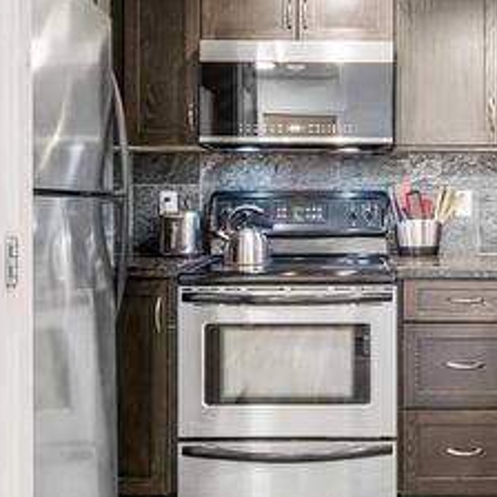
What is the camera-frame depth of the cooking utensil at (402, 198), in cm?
332.8
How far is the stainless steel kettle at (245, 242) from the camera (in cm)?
292.2
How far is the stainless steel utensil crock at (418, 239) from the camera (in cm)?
325.4
